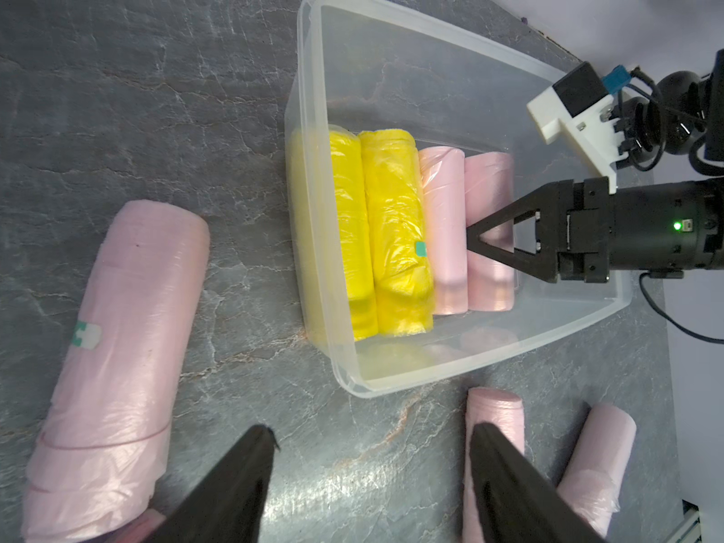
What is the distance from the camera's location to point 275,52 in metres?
0.234

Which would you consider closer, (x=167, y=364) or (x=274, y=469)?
(x=167, y=364)

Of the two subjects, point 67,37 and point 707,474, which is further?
point 707,474

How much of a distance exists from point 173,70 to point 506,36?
1.288 feet

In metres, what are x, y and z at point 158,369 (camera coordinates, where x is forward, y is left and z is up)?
(0.149, 0.098, -0.044)

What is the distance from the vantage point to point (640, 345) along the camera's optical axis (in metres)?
0.500

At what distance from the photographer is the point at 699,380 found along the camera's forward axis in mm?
529

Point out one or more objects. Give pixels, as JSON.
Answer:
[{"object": "box", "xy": [564, 324]}]

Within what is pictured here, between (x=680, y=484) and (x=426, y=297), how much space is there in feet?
2.264

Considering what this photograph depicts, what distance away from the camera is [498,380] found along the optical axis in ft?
1.078

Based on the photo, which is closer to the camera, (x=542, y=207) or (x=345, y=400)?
(x=542, y=207)

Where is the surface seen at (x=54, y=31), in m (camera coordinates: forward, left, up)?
(0.173, 0.174, 0.127)

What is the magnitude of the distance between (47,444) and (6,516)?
64mm

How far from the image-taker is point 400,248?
219mm

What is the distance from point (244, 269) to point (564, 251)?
0.219 m

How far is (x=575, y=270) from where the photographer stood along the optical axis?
0.207 metres

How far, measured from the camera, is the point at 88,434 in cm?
13.2

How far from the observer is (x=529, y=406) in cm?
35.0
